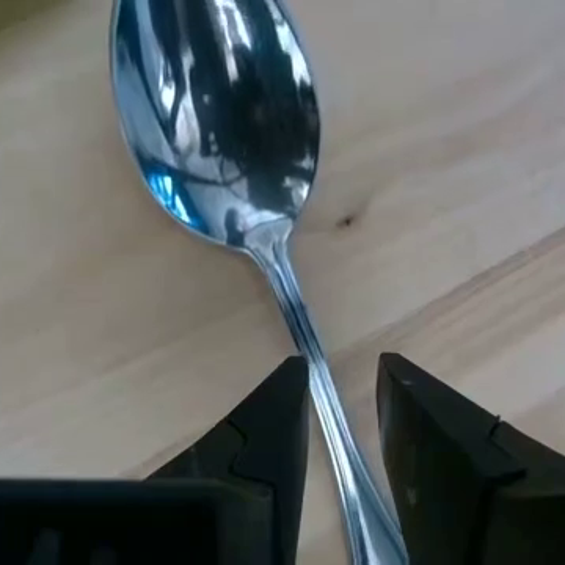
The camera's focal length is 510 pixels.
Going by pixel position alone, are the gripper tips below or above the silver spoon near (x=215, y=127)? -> Below
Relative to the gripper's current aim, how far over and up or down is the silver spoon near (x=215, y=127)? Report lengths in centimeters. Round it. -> Left: 2 cm, up: 5 cm
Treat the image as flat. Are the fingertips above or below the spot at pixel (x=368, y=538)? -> Above
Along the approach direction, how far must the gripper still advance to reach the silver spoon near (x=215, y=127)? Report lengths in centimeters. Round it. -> Approximately 2 cm
